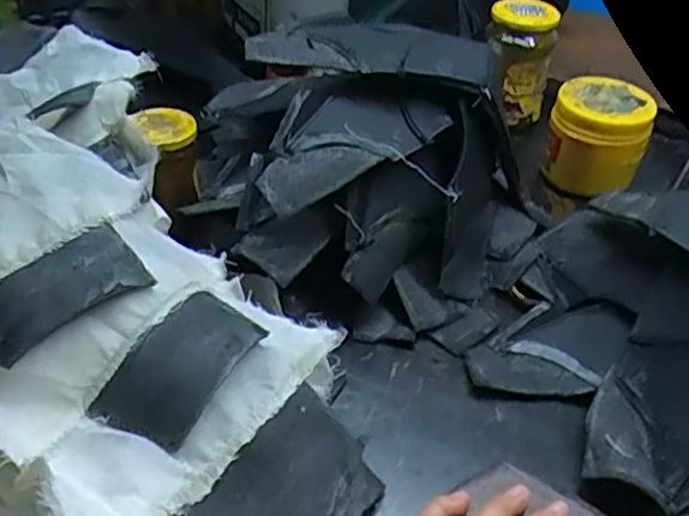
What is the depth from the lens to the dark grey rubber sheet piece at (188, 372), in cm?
42.1
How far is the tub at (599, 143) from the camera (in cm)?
68.6
